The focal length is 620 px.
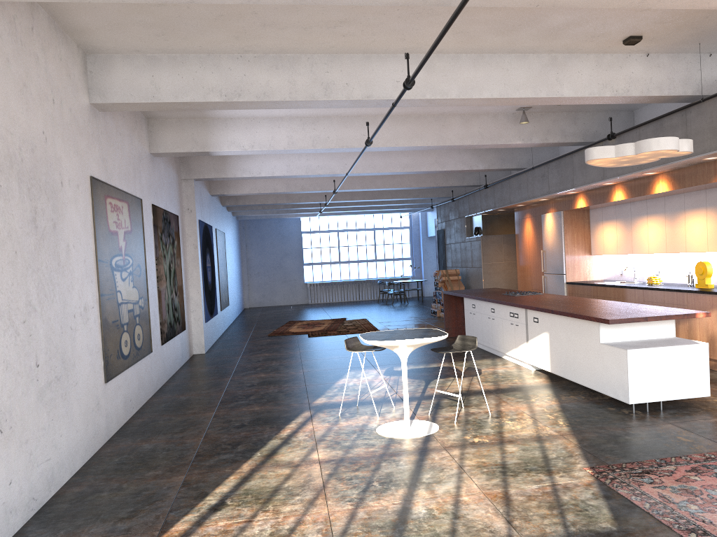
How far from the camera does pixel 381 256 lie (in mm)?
26165

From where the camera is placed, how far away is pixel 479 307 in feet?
35.6

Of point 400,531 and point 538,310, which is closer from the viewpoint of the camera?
point 400,531

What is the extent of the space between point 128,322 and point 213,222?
836cm

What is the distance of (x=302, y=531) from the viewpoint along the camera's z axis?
12.9 feet

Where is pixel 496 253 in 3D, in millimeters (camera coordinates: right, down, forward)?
(2838, -726, 15730)

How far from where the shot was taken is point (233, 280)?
66.6 feet

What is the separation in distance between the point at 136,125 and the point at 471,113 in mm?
5075

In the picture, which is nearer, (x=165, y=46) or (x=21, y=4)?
(x=21, y=4)

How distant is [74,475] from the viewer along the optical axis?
208 inches

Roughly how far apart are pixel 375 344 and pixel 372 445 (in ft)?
3.02

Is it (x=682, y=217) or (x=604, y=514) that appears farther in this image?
(x=682, y=217)

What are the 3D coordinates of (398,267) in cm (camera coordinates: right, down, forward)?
(59, -62, 2630)

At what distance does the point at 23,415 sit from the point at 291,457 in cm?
212

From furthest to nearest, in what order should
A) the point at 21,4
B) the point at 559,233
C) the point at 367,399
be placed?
the point at 559,233 → the point at 367,399 → the point at 21,4

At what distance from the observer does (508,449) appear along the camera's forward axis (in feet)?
17.5

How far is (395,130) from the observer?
986 centimetres

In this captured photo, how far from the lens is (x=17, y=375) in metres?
4.33

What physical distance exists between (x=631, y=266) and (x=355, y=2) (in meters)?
8.23

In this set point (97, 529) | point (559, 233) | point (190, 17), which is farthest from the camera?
point (559, 233)

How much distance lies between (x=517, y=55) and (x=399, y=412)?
14.0 feet

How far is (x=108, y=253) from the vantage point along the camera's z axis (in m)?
6.72

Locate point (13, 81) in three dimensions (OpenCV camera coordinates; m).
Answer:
(-2.73, -1.47, 4.55)
